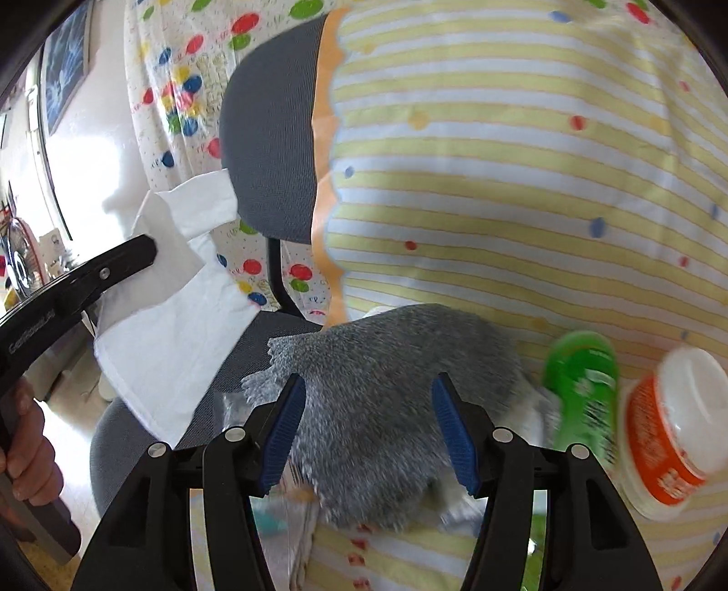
Input: Give the depth of point x=457, y=495 relative to the camera. Report lengths in meters. Just the number.
Output: 0.140
Input: Roughly how far is point x=457, y=495 from point x=303, y=442 in the actual scene? Report lengths in meters. Just the number.
Output: 0.102
Input: How much more distant than point x=533, y=287 is point x=260, y=110? Report lengths in meters. Just the number.
Output: 0.042
Input: what is distance of point x=386, y=303 to the camera
Report lengths in meters. Just the number.
Output: 0.275
Input: Which of point x=327, y=344 and point x=303, y=442 is at the front, depth-wise?
Output: point x=303, y=442
Input: Depth reading at point x=381, y=495? Report lengths in meters. Just the number.
Output: 0.142
Input: how far is point x=386, y=303 from point x=260, y=110 in real life
Report lengths in meters. Just the number.
Output: 0.252
